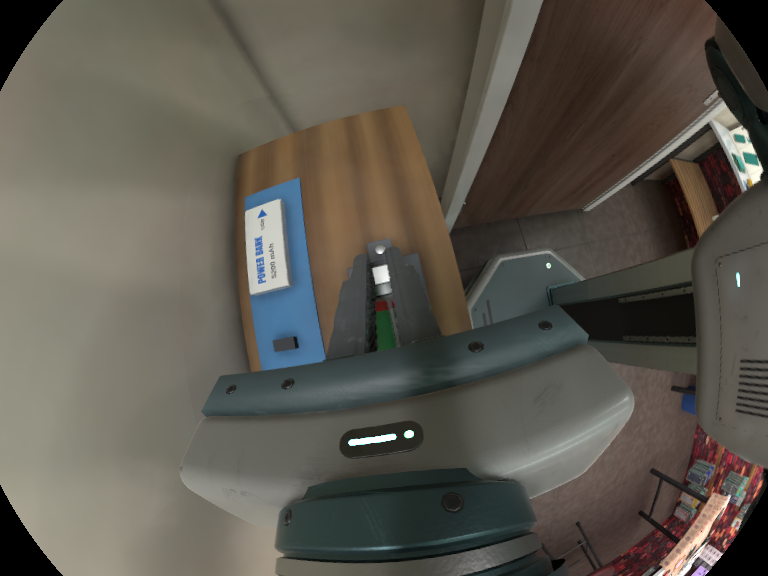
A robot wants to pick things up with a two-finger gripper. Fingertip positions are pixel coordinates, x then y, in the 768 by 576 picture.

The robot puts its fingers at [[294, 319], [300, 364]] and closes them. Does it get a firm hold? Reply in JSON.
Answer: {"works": true}

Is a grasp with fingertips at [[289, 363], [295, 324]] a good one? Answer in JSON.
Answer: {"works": true}

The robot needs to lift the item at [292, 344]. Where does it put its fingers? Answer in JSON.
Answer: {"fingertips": [[284, 326], [290, 360]]}

